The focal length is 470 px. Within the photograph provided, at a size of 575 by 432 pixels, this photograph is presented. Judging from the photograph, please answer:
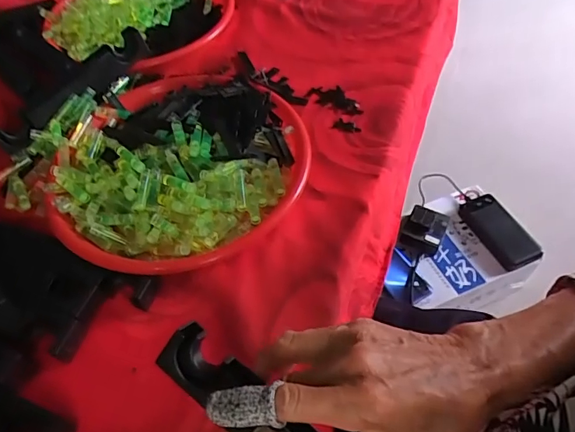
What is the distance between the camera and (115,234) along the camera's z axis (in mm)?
425

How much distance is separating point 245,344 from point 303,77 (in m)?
0.340

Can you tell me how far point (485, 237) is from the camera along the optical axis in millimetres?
874

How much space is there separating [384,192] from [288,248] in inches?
4.80

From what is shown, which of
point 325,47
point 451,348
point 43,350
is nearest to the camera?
point 451,348

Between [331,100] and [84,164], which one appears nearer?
[84,164]

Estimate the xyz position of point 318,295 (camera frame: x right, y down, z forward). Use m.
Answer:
(0.026, 0.067, 0.395)

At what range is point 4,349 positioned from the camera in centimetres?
35.2

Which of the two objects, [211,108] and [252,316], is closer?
[252,316]

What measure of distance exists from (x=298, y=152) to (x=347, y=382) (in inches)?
10.15

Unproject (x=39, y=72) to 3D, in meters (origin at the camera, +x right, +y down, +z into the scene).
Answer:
(-0.301, -0.174, 0.568)

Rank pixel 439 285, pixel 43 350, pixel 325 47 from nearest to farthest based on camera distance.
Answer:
pixel 43 350 → pixel 325 47 → pixel 439 285

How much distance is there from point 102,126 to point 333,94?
25.6 cm

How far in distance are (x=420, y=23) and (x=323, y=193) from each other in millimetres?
323

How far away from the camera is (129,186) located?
1.410 ft

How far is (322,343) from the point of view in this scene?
0.276 m

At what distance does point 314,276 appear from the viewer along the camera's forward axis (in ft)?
1.318

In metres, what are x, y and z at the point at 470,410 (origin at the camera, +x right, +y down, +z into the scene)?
(0.100, 0.106, 0.255)

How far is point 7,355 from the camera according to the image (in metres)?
0.352

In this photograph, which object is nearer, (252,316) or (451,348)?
(451,348)

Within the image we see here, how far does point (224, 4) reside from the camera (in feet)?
2.102

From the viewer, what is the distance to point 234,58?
0.592 m

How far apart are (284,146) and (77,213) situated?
20.4 cm
